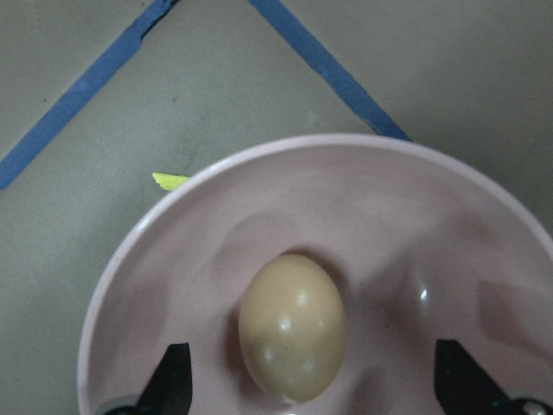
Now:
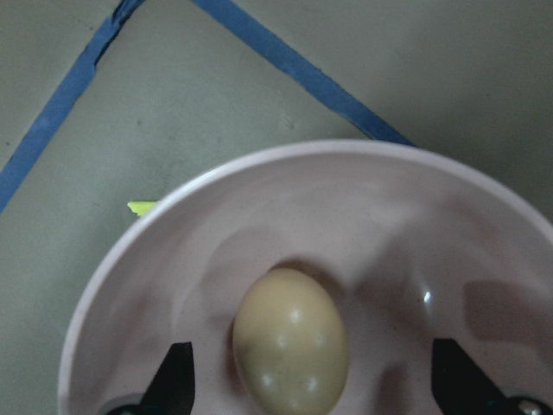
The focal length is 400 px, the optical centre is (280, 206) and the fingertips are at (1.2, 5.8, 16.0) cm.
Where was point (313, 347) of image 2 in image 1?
[316, 329]
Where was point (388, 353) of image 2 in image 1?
[377, 348]
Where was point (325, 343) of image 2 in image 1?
[327, 327]
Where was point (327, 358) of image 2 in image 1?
[328, 341]
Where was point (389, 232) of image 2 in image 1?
[397, 231]
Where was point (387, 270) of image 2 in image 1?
[390, 268]
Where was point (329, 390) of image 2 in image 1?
[325, 371]
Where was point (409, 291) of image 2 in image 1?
[407, 291]
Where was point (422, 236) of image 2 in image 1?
[428, 238]
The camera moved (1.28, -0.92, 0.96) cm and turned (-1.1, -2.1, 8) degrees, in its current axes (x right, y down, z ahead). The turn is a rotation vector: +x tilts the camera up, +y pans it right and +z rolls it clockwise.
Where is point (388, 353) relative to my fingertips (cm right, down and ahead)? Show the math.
In image 1: (377, 348)
Lens distortion: small
Without the rotation = (377, 348) rotated by (1.1, 2.1, -8) degrees = (410, 325)
Disparity in y = 325 - 353 = -28 px
Pixels from centre = 325 - 206 = 119 px
Depth = (focal length × move down - pixels from centre × move ahead) / disparity = (400 × (-0.92) - 119 × 0.96) / (-28) = (-368 - 114.24) / (-28) = -482.24 / (-28) = 17.2 cm
Right of the camera = (x - centre x) × depth / focal length = (388 - 280) × 17.2 / 400 = 4.6 cm
Down from the camera = (y - centre y) × depth / focal length = (353 - 206) × 17.2 / 400 = 6.3 cm
Offset = (right, down, depth) - fingertips = (4.6, 6.3, 17.2) - (1.2, 5.8, 16.0) = (3.4, 0.5, 1.2) cm
Would the fingertips close on that exact spot? maybe
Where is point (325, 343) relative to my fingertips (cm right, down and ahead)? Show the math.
In image 1: (327, 327)
Lens distortion: small
Without the rotation = (327, 327) rotated by (1.1, 2.1, -8) degrees = (357, 311)
Disparity in x = 357 - 325 = 32 px
Pixels from centre = 357 - 280 = 77 px
Depth = (focal length × move right - pixels from centre × move ahead) / disparity = (400 × 1.28 - 77 × 0.96) / 32 = (512 - 73.92) / 32 = 438.08 / 32 = 13.7 cm
Right of the camera = (x - centre x) × depth / focal length = (325 - 280) × 13.7 / 400 = 1.5 cm
Down from the camera = (y - centre y) × depth / focal length = (343 - 206) × 13.7 / 400 = 4.7 cm
Offset = (right, down, depth) - fingertips = (1.5, 4.7, 13.7) - (1.2, 5.8, 16.0) = (0.3, -1.1, -2.3) cm
Would the fingertips close on that exact spot? maybe
